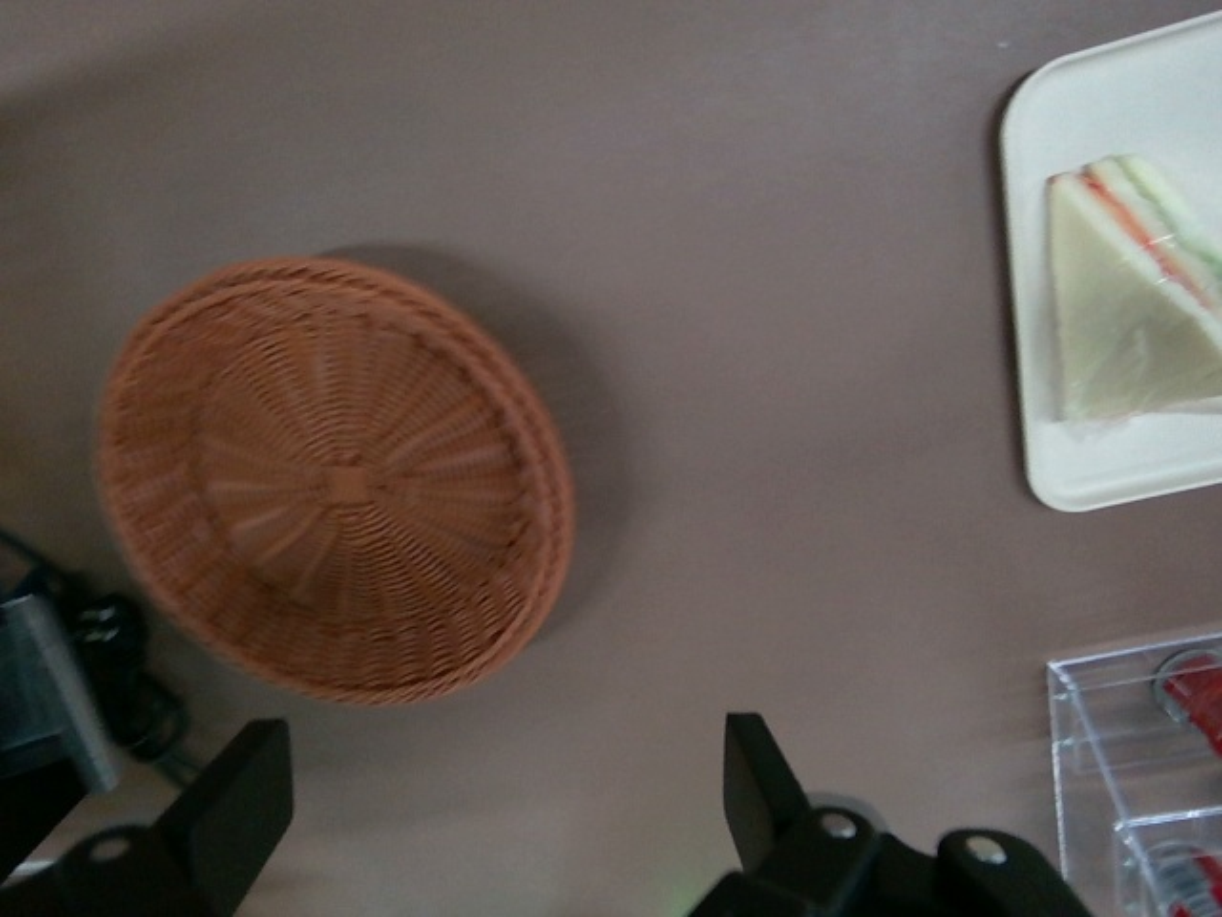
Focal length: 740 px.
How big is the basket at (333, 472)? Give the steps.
Actual size ~ 28.7 cm
Edges: (113, 368), (558, 591)
Size in the image = sqrt((558 - 113)**2 + (591 - 368)**2) = 498 px
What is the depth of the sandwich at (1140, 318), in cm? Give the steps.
Actual size ~ 14.6 cm
Edges: (1127, 154), (1148, 410)
Size in the image = sqrt((1148 - 1127)**2 + (410 - 154)**2) = 257 px
Depth = focal length * actual size / size in the image = 740 * 14.6 / 257 = 42.0 cm
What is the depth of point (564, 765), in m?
0.580
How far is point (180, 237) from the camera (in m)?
0.447
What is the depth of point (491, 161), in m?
0.421
